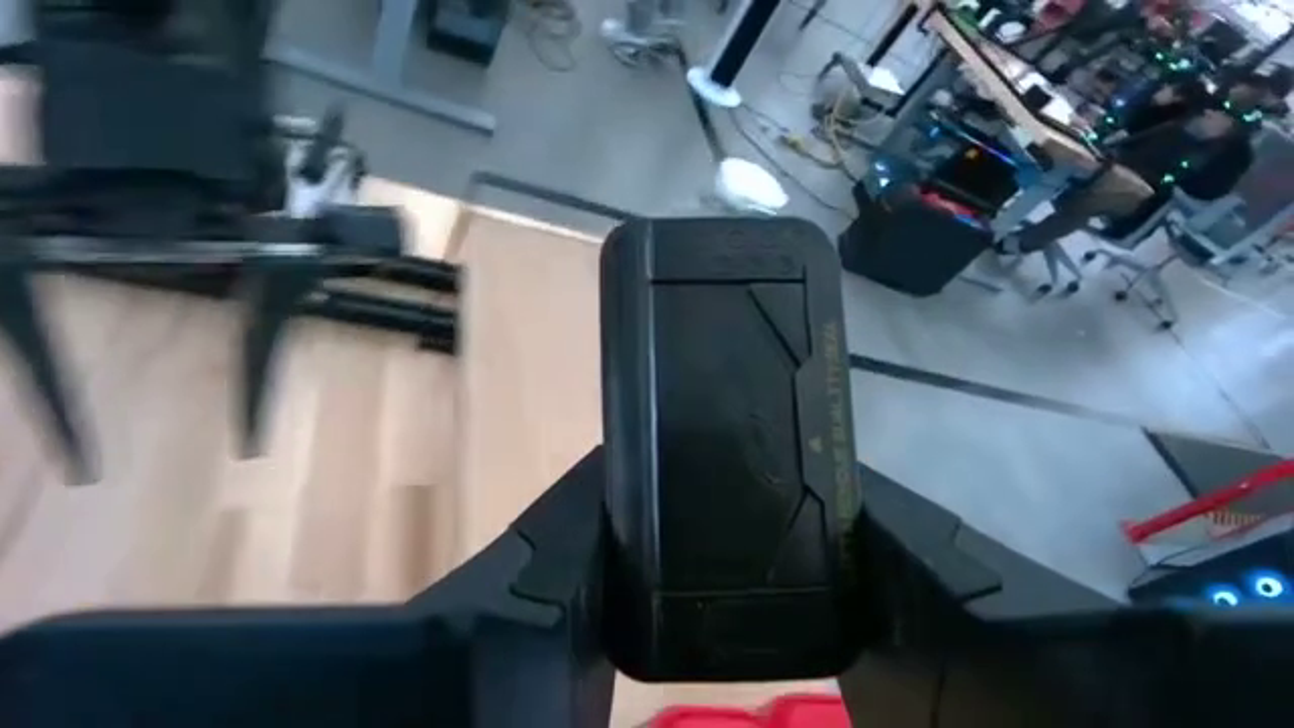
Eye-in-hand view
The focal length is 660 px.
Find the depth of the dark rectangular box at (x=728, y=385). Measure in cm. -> It's 8.4 cm away.
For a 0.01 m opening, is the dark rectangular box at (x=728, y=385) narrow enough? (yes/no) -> no
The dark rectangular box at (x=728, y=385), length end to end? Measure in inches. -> Roughly 2.3 in.
